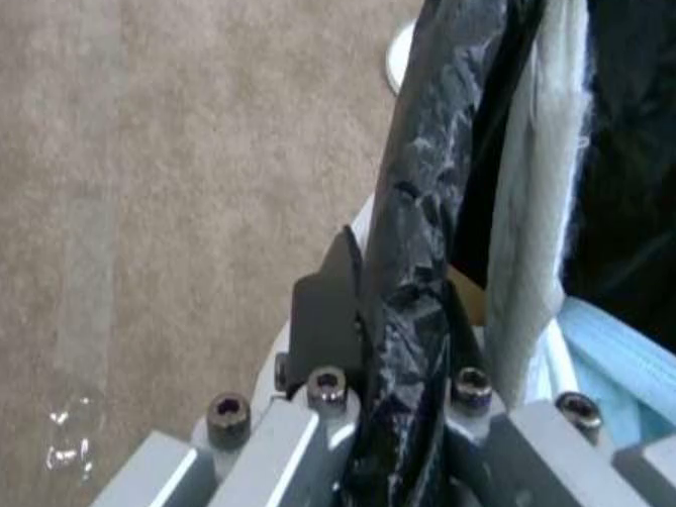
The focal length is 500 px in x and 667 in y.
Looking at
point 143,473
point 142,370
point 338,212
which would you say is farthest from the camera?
point 338,212

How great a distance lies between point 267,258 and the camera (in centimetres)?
55.8

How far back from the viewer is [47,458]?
42.6 cm

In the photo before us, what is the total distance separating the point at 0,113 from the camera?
0.564 meters

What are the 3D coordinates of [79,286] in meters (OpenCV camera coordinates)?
(-0.266, 0.025, 0.498)

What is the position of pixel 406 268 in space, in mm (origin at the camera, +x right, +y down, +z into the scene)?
(15, 2, 108)

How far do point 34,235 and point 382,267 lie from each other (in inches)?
20.45

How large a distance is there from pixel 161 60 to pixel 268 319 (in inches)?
12.47

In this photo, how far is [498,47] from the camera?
0.125 m

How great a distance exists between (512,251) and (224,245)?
449 mm

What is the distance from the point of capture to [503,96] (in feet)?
0.447

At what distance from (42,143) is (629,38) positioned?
1.930 feet

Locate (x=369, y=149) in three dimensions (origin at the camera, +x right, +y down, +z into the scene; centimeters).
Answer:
(4.1, -10.2, 65.8)

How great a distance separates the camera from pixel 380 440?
0.316 feet

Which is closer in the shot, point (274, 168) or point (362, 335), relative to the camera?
point (362, 335)

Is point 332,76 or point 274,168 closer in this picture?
point 274,168

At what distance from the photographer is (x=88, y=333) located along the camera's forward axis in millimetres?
479

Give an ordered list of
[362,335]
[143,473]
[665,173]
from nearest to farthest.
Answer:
[143,473] < [362,335] < [665,173]

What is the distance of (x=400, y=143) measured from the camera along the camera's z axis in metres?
0.116

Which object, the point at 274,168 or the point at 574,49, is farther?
the point at 274,168

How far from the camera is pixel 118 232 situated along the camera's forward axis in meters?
0.533

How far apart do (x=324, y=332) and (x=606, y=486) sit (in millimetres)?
58
